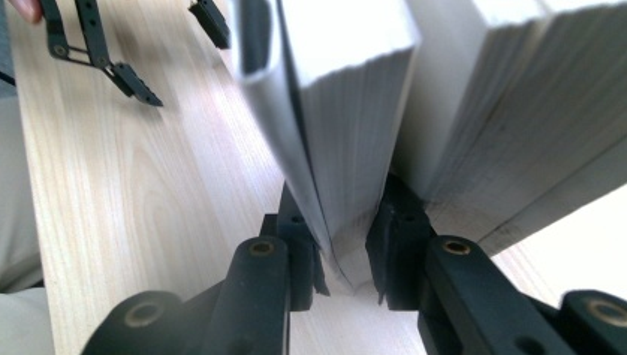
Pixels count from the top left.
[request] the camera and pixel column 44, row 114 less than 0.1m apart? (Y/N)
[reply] N
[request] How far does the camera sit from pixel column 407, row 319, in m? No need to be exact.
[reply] It's roughly 0.22m from the lens.
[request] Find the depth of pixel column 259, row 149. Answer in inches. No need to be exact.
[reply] Estimated at 10in.
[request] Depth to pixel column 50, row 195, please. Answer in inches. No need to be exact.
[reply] Depth: 9in.
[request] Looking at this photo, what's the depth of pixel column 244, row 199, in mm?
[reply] 238mm.
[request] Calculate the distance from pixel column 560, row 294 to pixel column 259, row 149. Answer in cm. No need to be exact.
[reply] roughly 25cm
